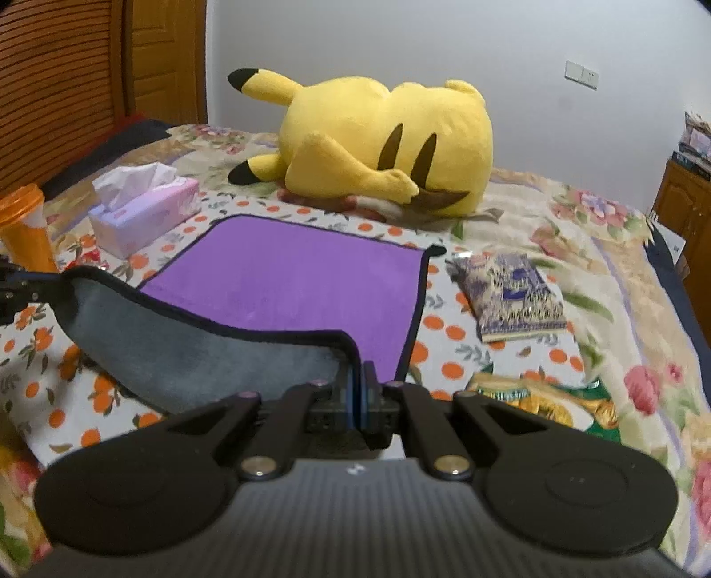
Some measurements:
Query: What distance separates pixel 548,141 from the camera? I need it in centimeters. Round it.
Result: Roughly 125 centimeters.
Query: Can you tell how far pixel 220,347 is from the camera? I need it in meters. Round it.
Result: Roughly 0.17 meters.
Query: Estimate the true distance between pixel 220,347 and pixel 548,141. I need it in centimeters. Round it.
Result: Roughly 164 centimeters.
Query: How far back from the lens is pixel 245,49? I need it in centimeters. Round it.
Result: Roughly 140 centimeters.
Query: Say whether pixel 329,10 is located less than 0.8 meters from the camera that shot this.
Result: No.
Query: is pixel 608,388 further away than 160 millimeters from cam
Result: Yes.
